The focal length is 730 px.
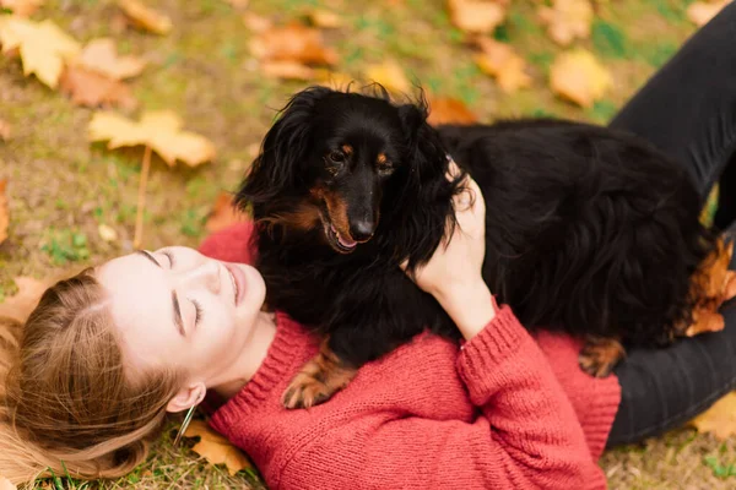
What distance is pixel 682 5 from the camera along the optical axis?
475 centimetres

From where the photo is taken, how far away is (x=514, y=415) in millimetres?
2061

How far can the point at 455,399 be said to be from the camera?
216 centimetres

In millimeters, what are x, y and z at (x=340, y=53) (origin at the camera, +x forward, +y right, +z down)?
(3723, -141, -980)

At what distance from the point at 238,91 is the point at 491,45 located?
1.45 m

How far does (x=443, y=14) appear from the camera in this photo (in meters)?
4.11

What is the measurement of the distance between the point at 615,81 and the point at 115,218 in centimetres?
283

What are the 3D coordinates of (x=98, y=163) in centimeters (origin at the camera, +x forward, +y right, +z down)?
(288, -106, -32)

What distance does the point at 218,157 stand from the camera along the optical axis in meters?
3.16

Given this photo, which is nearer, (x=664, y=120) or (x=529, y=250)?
(x=529, y=250)

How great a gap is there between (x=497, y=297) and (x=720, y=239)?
0.92 metres

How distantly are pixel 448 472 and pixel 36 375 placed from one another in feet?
3.62

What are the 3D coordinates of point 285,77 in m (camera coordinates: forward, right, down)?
(3.51, -0.40, -0.81)

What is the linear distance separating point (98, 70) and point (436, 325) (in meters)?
1.92

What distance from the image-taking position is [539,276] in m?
2.29

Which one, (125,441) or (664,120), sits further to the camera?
(664,120)

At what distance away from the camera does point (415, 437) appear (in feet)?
6.56

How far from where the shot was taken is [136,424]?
1.97 metres

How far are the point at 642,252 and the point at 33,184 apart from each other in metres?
2.15

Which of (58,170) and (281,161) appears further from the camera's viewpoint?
(58,170)

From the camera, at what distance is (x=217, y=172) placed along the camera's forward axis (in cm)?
312
